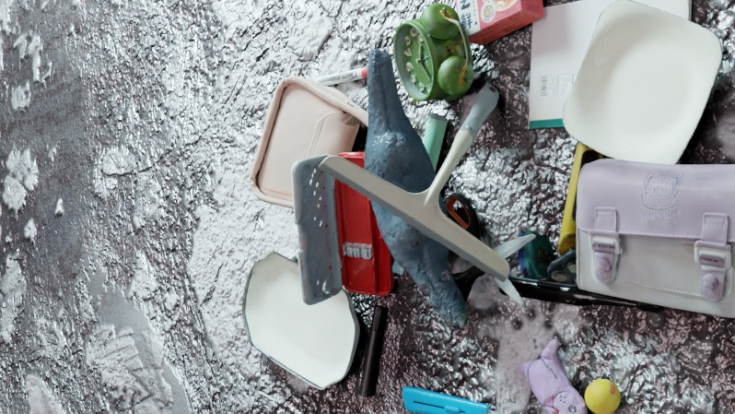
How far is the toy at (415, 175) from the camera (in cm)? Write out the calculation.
Opposite edges: (379, 49), (445, 321)
Real size parallel to the image plane: about 35.2 cm
Apparent size = sqrt((445 - 379)^2 + (321 - 49)^2) = 280 px
Focal length: about 850 px
Depth = focal length * real size / apparent size = 850 * 35.2 / 280 = 106.9 cm
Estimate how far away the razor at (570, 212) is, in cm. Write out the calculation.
Opposite edges: (590, 148), (560, 281)
Real size parallel to the image plane: about 15.5 cm
Apparent size = sqrt((590 - 560)^2 + (281 - 148)^2) = 136 px
Depth = focal length * real size / apparent size = 850 * 15.5 / 136 = 96.9 cm
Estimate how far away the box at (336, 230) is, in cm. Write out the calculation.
Opposite edges: (313, 157), (328, 298)
Real size parallel to the image plane: about 19.0 cm
Apparent size = sqrt((328 - 313)^2 + (298 - 157)^2) = 142 px
Depth = focal length * real size / apparent size = 850 * 19.0 / 142 = 113.7 cm
